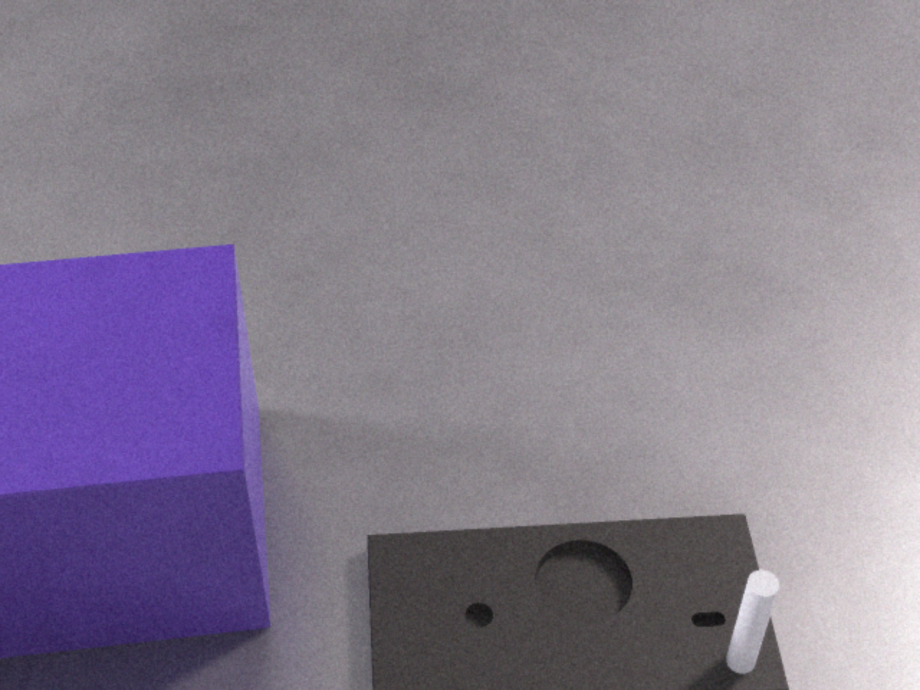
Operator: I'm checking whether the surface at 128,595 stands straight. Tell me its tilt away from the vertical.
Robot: approx. 0°
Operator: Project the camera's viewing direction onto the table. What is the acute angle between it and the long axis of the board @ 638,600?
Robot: approx. 85°
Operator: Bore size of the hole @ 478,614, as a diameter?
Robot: approx. 0.010m
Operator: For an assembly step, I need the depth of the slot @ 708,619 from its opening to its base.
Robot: approx. 0.005m
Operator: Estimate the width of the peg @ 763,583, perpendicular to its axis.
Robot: approx. 0.009m
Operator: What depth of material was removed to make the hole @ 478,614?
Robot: approx. 0.005m
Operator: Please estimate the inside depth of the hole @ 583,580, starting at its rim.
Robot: approx. 0.006m
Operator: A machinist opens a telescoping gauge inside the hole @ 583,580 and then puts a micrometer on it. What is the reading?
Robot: approx. 0.033m
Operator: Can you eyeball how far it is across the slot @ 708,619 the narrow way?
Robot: approx. 0.006m
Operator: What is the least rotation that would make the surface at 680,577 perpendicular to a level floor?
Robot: approx. 90°
